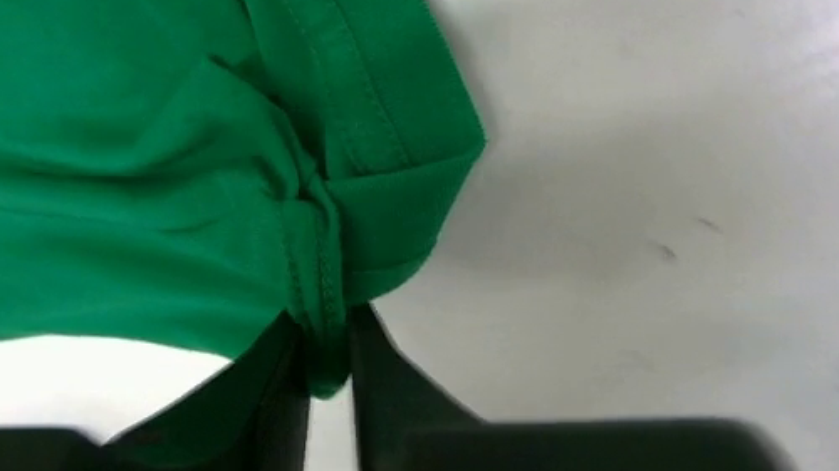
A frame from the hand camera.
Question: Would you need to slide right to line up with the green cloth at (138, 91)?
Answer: no

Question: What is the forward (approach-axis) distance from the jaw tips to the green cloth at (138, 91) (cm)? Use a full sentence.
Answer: The along-axis distance from the fingertips to the green cloth at (138, 91) works out to 4.6 cm.

